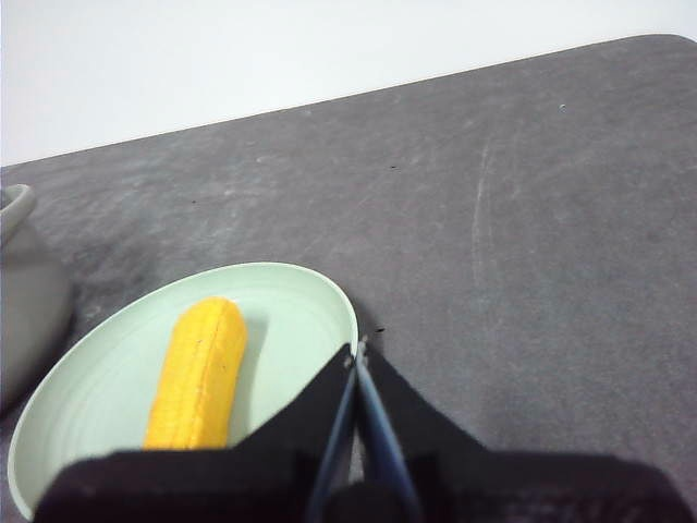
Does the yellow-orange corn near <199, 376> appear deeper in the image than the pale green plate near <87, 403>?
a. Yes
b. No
b.
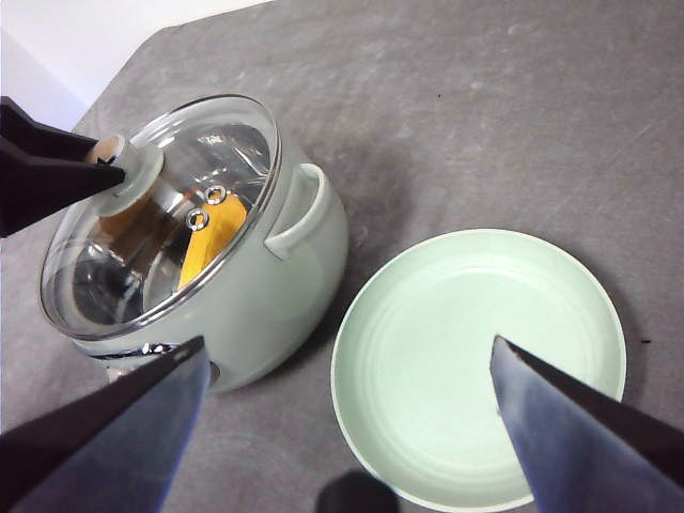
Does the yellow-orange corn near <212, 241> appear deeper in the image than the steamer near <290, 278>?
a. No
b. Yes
b.
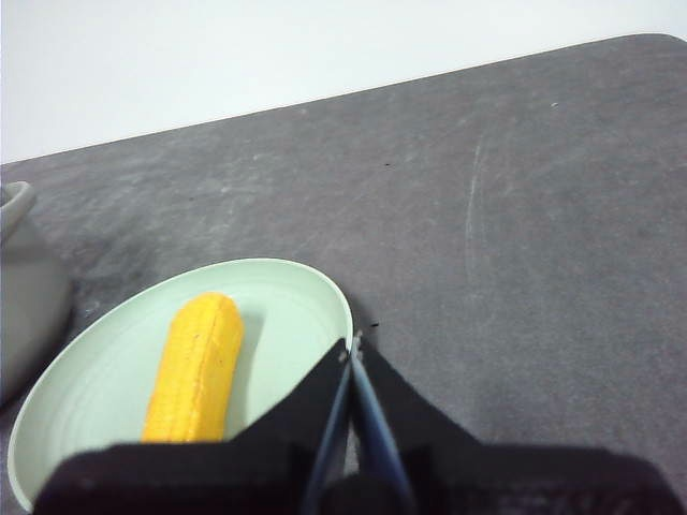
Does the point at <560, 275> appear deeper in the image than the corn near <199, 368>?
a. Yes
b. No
a.
